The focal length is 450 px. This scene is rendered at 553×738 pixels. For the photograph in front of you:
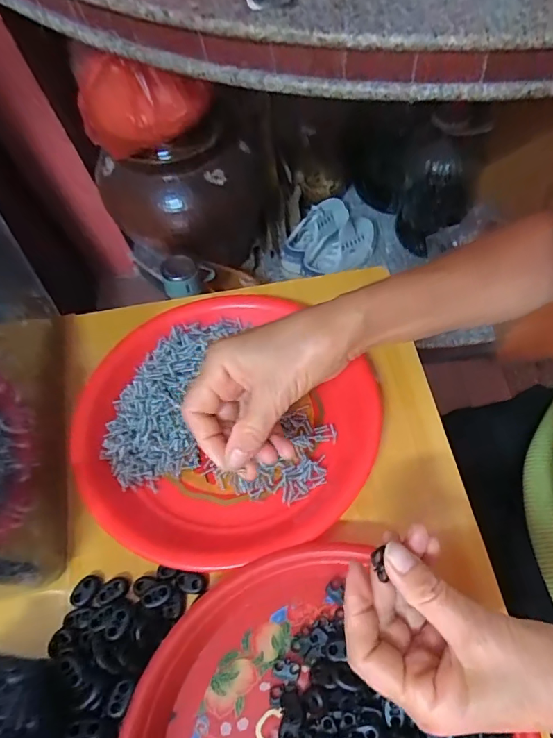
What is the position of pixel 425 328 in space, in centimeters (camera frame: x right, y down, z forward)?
(11.4, -2.6, 32.6)

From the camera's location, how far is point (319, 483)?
335 mm

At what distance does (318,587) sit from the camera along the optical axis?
294 millimetres

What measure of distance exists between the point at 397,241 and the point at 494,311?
761 millimetres

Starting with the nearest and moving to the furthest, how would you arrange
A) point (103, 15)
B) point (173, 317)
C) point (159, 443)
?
1. point (159, 443)
2. point (173, 317)
3. point (103, 15)

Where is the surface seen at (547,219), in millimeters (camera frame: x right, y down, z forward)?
(212, -111, 336)

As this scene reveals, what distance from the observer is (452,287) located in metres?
0.318

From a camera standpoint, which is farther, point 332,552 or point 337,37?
point 337,37

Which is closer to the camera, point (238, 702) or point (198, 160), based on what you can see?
point (238, 702)

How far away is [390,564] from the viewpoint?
0.679 feet

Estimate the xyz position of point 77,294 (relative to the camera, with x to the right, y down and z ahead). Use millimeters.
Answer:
(-482, -160, 1302)

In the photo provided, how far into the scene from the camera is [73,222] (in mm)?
1173

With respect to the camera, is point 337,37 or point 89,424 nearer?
point 89,424

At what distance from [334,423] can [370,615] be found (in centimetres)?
17.9

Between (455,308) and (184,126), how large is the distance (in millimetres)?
661

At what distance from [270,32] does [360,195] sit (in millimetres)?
656

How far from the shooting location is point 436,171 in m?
0.895

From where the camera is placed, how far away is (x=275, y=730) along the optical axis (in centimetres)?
25.1

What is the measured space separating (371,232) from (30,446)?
0.873 metres

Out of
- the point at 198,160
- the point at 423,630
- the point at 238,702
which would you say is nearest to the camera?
the point at 423,630

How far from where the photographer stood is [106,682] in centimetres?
27.1

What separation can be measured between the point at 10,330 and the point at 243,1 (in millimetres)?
429

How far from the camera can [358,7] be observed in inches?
21.42
